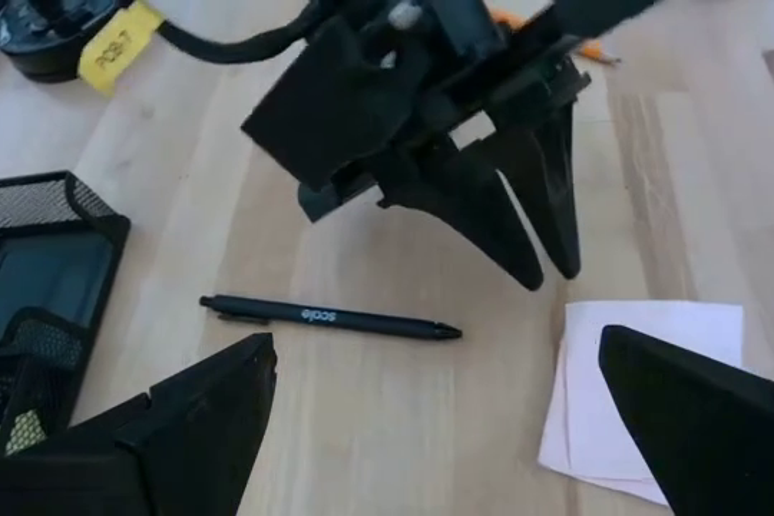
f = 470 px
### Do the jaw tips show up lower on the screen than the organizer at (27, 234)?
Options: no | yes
yes

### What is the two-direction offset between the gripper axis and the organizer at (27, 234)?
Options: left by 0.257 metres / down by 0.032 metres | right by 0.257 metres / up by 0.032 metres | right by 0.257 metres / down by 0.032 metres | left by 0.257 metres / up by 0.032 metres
left by 0.257 metres / down by 0.032 metres

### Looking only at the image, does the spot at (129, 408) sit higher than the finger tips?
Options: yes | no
no

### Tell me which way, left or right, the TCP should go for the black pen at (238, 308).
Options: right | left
left

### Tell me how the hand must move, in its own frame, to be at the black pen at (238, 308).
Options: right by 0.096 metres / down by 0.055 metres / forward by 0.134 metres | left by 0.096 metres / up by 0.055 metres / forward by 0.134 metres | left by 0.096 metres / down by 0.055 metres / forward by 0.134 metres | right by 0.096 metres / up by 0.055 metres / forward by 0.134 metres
left by 0.096 metres / down by 0.055 metres / forward by 0.134 metres

